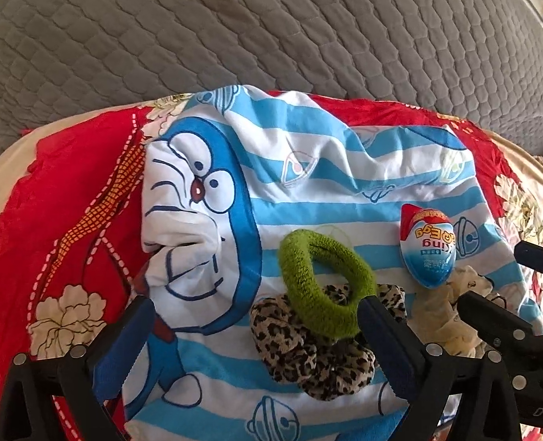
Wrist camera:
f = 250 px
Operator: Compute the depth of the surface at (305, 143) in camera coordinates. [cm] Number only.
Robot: 17.7
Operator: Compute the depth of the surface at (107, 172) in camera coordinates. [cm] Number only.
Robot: 20.9
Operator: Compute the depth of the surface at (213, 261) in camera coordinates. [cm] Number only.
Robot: 16.4
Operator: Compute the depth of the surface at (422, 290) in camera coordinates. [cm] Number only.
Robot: 15.8
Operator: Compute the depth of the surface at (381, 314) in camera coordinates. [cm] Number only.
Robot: 8.9
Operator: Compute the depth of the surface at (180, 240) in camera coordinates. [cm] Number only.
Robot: 12.3
